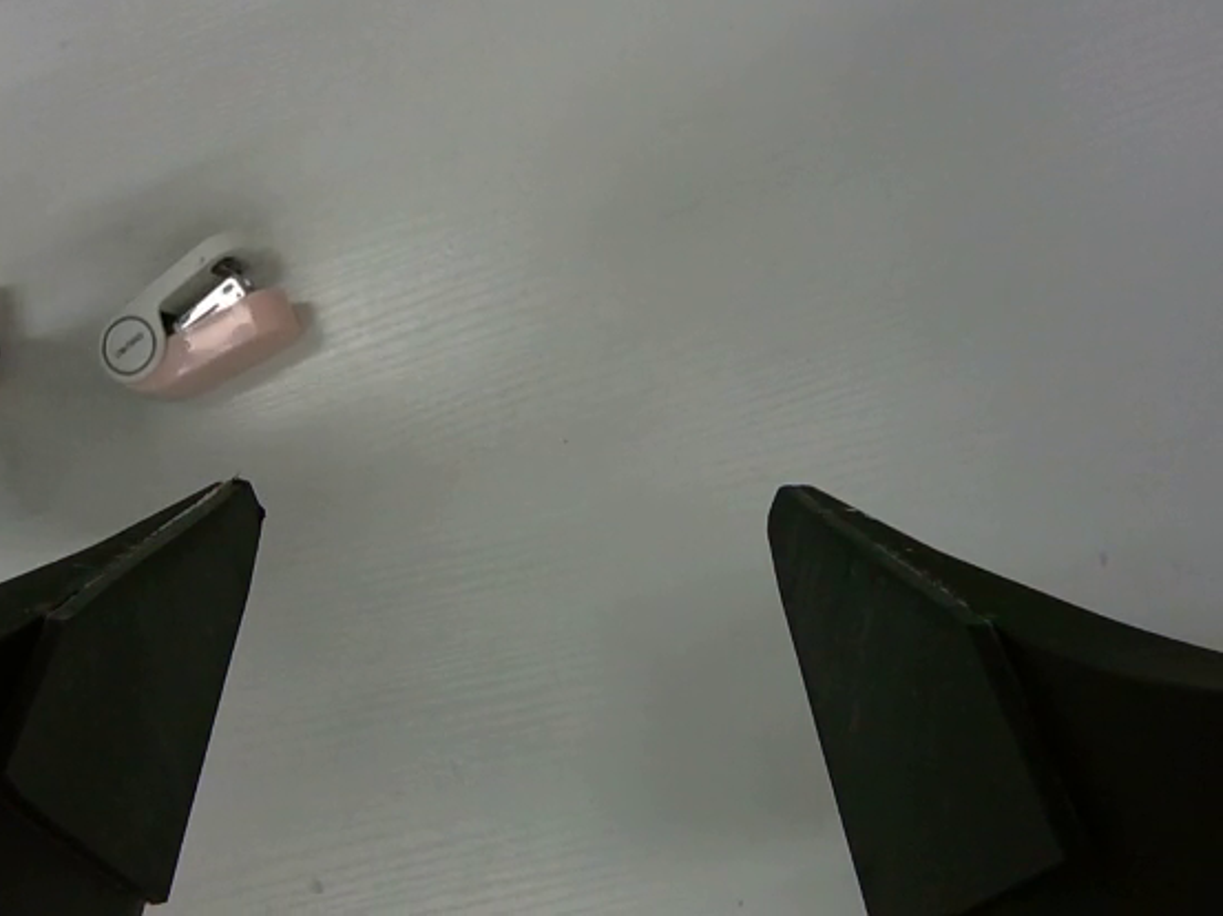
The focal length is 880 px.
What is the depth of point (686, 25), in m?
0.300
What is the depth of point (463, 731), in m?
0.286
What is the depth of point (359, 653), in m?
0.296
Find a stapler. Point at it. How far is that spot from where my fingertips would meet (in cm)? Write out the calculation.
Where the fingertips would meet: at (507, 503), depth ≈ 14.9 cm
Stapler: at (202, 324), depth ≈ 30.1 cm
Forward = object depth - fingertip depth = 30.1 - 14.9 = 15.2 cm
Right of the fingertips ≈ -10.5 cm
Down from the fingertips ≈ -4.1 cm
Distance = sqrt(forward^2 + right^2 + down^2) = sqrt(15.2^2 + (-10.5)^2 + (-4.1)^2) = 18.9 cm
